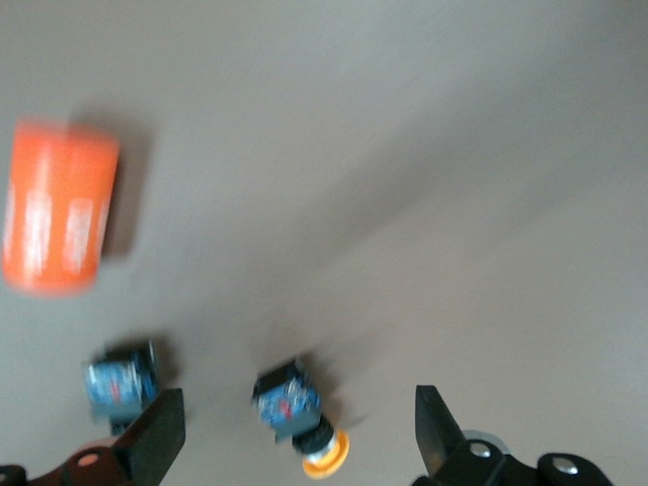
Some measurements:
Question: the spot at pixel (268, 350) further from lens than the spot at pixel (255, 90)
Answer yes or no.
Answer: yes

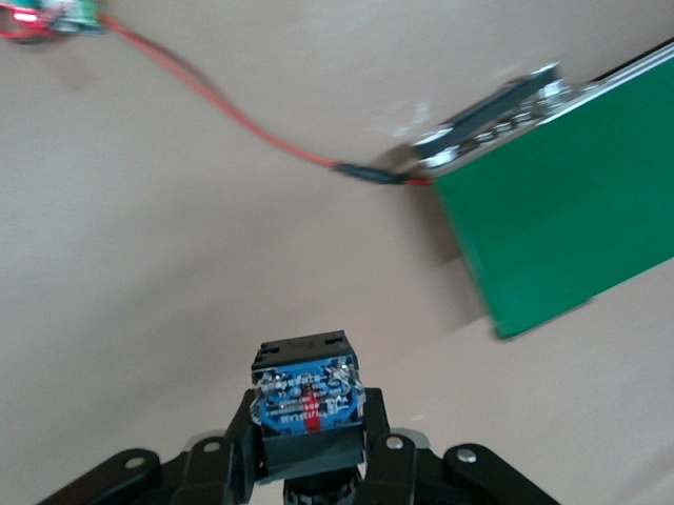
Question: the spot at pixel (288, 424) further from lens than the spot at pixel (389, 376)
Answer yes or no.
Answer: no

